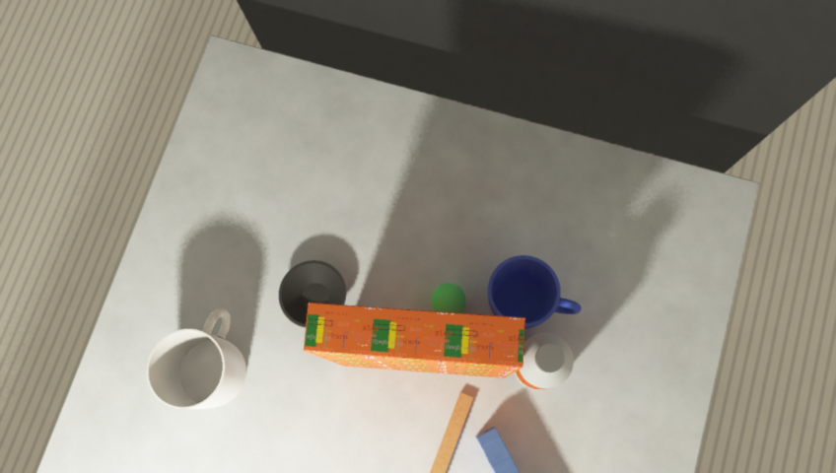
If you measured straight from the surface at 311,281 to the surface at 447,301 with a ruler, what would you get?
Around 17.8 centimeters.
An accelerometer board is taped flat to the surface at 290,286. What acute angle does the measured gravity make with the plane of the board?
Around 42°.
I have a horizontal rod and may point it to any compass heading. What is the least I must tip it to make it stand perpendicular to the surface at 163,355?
Around 0°.
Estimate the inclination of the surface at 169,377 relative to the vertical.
Around 1°.
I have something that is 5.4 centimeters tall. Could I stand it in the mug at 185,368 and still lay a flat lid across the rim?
Yep.
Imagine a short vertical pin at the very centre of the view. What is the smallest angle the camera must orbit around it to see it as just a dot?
Around 13°.
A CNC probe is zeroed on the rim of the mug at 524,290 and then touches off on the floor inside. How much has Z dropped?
Around 8.0 centimeters.
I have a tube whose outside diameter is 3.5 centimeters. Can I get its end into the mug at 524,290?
Yep.
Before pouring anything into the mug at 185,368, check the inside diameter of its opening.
Around 8.4 centimeters.
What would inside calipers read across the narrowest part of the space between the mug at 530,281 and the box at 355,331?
Around 1.2 centimeters.
